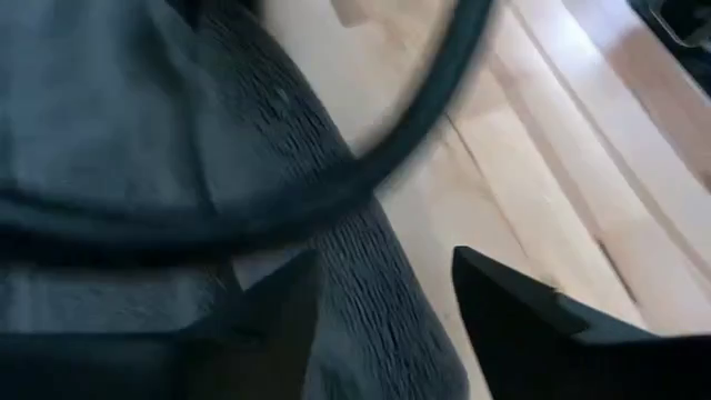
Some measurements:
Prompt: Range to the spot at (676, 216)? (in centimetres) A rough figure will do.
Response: 23 cm

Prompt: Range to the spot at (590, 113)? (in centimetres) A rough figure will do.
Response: 26 cm

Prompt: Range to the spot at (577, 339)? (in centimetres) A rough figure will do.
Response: 6 cm

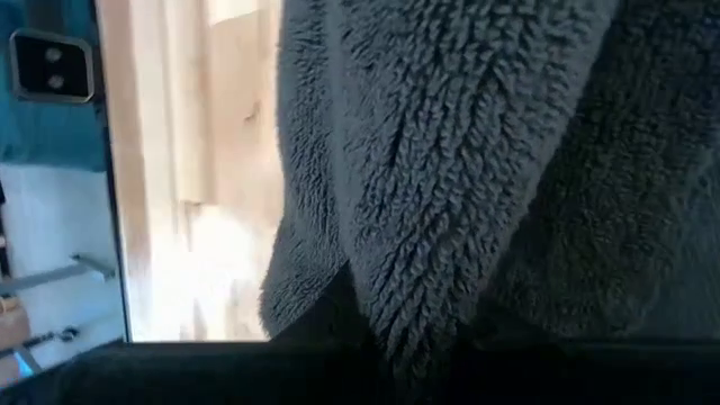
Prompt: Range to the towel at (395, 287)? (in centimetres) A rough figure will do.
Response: 7 cm

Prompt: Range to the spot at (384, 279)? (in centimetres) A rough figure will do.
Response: 7 cm

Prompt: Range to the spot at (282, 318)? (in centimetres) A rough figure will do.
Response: 13 cm

